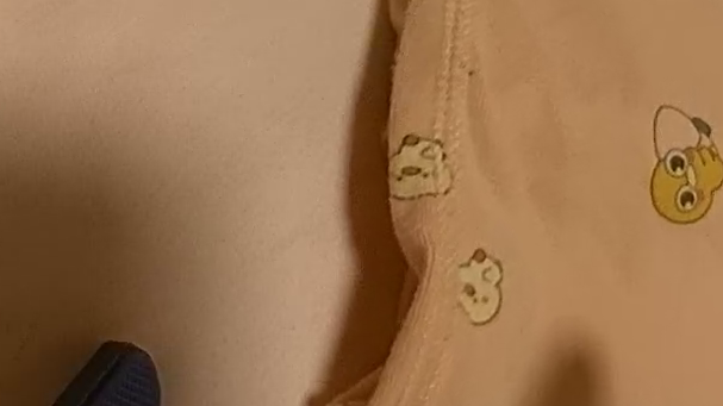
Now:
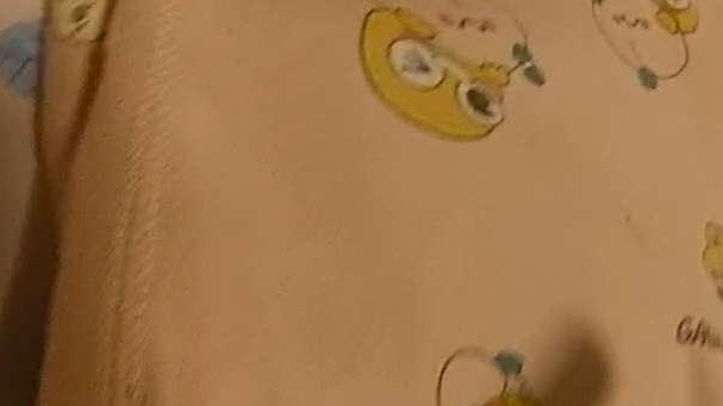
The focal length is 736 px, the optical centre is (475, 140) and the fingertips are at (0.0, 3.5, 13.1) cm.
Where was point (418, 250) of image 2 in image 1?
[636, 40]
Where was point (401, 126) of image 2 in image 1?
out of view
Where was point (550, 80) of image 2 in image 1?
out of view
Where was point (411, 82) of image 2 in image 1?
out of view
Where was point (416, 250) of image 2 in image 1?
[635, 40]
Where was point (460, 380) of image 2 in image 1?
[669, 124]
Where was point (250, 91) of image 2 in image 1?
out of view
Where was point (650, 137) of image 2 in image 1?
out of view
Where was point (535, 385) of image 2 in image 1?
[721, 149]
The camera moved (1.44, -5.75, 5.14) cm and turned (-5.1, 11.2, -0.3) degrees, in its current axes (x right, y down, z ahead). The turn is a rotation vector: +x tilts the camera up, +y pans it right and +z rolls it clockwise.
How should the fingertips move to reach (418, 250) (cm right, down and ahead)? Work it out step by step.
Match in image 1: (636, 40)
Lens distortion: small
Without the rotation = (636, 40) rotated by (5.1, -11.2, 0.3) degrees = (492, -24)
Shift in y = -24 - 250 = -274 px
Pixels from centre = -24 - 140 = -164 px
Depth = (focal length * move down - pixels from centre * move ahead) / shift = (736 * (-5.75) - (-164) * 5.14) / (-274) = (-4232 - (-842.96)) / (-274) = -3389.04 / (-274) = 12.4 cm
Right of the camera = (x - centre x) * depth / focal length = (418 - 475) * 12.4 / 736 = -1.0 cm
Down from the camera = (y - centre y) * depth / focal length = (250 - 140) * 12.4 / 736 = 1.9 cm
From the fingertips = (right, down, depth) - fingertips = (-1.0, 1.9, 12.4) - (0.0, 3.5, 13.1) = (-1.0, -1.6, -0.7) cm
Would closing now pinch that exact spot? maybe
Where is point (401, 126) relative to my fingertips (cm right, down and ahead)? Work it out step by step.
Match in image 1: out of view, so can't triangulate
Depth by eye: about 13.0 cm
Right of the camera = (x - centre x) * depth / focal length = (401 - 475) * 13.0 / 736 = -1.3 cm
Down from the camera = (y - centre y) * depth / focal length = (126 - 140) * 13.0 / 736 = -0.2 cm
From the fingertips = (right, down, depth) - fingertips = (-1.3, -0.2, 13.0) - (0.0, 3.5, 13.1) = (-1.3, -3.7, -0.1) cm
Would closing now pinch that exact spot? no
